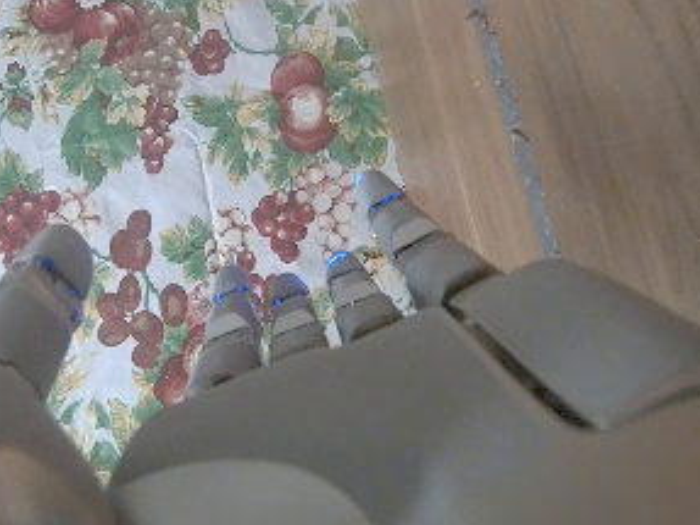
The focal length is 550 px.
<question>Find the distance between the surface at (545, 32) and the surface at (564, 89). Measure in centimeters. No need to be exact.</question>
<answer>Straight line: 2 cm.</answer>
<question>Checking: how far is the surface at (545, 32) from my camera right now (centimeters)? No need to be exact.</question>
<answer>The surface at (545, 32) sits about 22 cm away.</answer>
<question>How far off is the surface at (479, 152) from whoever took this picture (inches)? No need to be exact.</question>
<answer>I'd estimate 13 in.</answer>
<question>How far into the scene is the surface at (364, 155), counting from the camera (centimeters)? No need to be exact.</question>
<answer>I'd say 52 cm.</answer>
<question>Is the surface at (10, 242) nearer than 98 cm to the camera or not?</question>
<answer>yep</answer>
